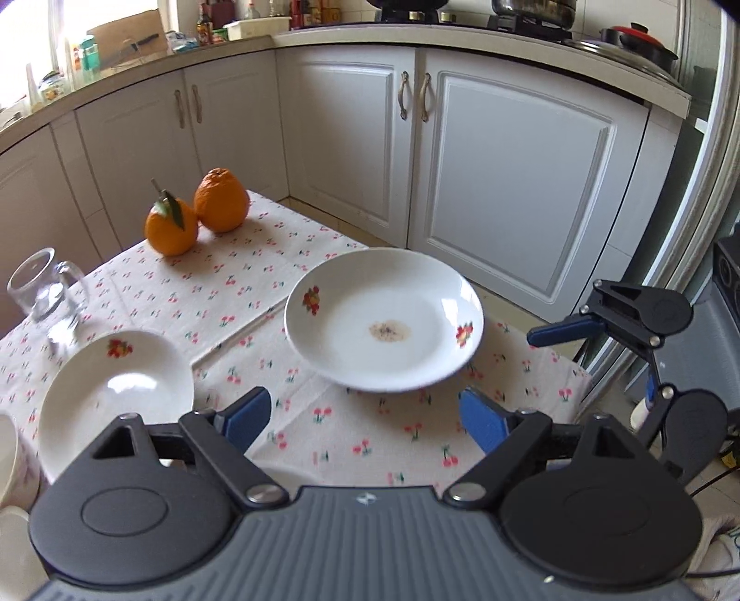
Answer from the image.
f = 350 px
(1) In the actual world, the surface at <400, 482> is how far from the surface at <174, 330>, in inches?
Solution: 10.7 inches
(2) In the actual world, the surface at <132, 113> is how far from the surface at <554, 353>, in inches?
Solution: 47.0 inches
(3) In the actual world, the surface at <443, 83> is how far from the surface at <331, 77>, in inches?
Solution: 15.8 inches
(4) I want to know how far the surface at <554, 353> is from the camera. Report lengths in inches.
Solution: 12.1 inches
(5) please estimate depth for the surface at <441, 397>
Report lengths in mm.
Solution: 277 millimetres
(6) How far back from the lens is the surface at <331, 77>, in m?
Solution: 0.910 metres
